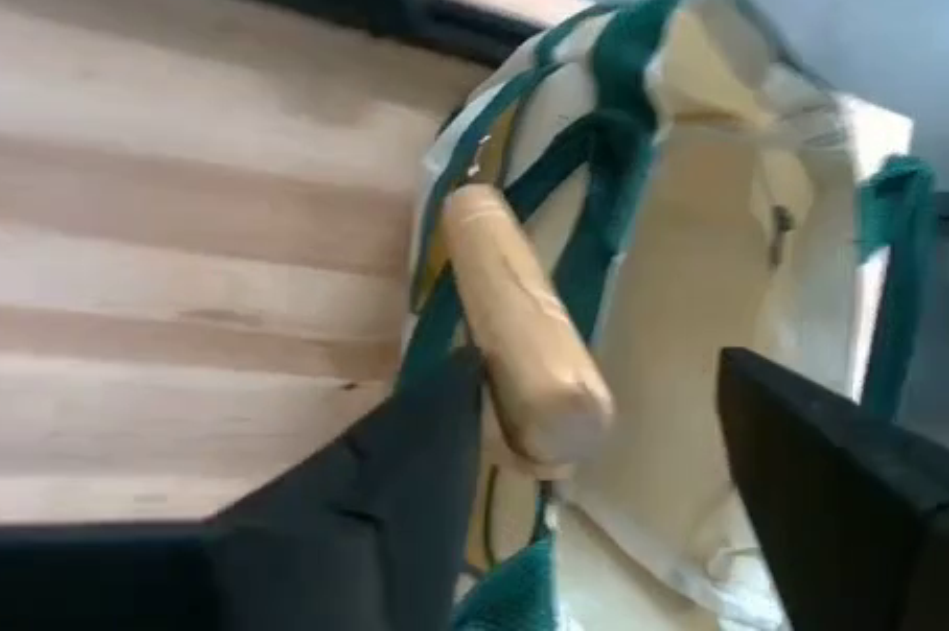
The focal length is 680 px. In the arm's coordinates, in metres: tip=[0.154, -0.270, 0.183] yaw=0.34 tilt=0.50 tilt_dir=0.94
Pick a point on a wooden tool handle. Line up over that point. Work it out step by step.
Wooden tool handle: pixel (519, 322)
Where the gripper would land: (384, 261)
Offset right in the image ≈ -0.013 m (measured parallel to the ground, though from here the point appears right of the landing spot)
Offset up in the image ≈ 0.008 m (measured parallel to the ground, though from here the point appears below the landing spot)
Image right, in the arm's axes = (cos(yaw), sin(yaw)) = (cos(0.34), sin(0.34)) = (0.943, 0.333)
Image up, in the arm's axes = (-sin(yaw), cos(yaw)) = (-0.333, 0.943)
Move = offset right × image right + offset up × image up = -0.013 × (0.943, 0.333) + 0.008 × (-0.333, 0.943) = (-0.015, 0.003) m
Target = tip + move = (0.154, -0.270) + (-0.015, 0.003) = (0.139, -0.267) m
Length of the move = √((-0.015)² + 0.003²) = 0.015 m
Lined up before moving (within 0.02 m)? 0.015 < 0.02, so yes
